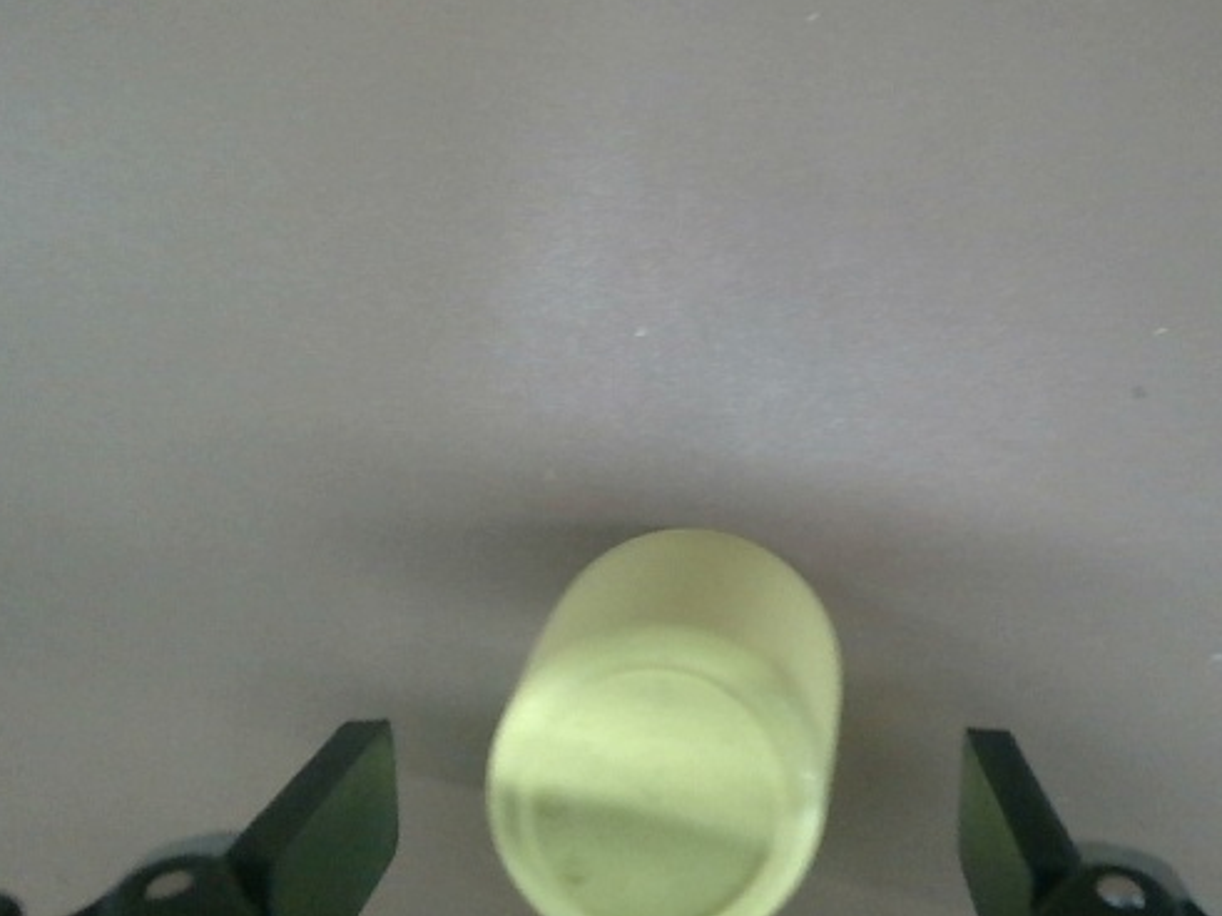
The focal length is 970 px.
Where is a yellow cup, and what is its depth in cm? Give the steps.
Pixel: (670, 723)
Opposite edges: (515, 693), (827, 797)
Span in the image = sqrt((827 - 515)^2 + (797 - 693)^2) = 329 px
Actual span: about 5.3 cm
Depth = focal length * actual span / span in the image = 970 * 5.3 / 329 = 15.6 cm
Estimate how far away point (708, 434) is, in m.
0.24
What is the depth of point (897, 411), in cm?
24.0
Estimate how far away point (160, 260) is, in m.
0.24
